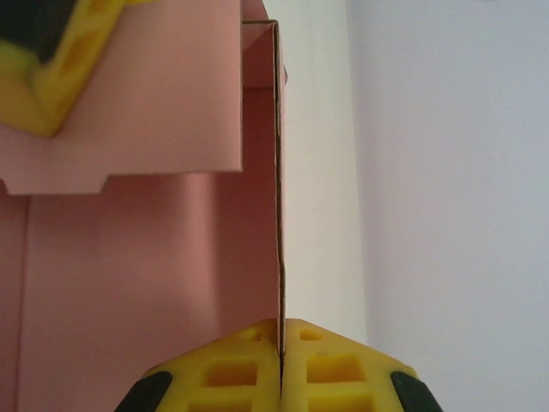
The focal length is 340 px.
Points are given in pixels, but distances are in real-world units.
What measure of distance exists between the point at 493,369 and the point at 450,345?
61mm

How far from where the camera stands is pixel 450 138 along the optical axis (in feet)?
1.615

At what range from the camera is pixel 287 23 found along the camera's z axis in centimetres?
33.4

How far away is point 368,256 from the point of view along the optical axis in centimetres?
56.5

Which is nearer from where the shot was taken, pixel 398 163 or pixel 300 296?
pixel 300 296

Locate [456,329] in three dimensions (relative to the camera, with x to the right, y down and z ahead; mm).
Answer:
(276, 189, 508)

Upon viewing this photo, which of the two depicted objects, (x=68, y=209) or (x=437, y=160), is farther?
(x=437, y=160)

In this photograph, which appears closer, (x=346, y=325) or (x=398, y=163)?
(x=346, y=325)

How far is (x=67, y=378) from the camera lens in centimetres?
12.7

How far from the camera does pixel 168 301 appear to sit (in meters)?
0.133

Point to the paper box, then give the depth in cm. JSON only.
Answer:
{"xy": [129, 283], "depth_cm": 13.0}

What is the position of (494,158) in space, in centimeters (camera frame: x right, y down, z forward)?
(30.7, -6.6, 46.7)

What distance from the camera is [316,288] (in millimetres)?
371

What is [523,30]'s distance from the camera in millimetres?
441

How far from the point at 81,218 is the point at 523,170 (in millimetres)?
527

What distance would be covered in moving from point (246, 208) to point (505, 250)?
0.476 metres

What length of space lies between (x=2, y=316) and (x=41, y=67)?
0.105m

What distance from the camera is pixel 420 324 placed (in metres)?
0.534
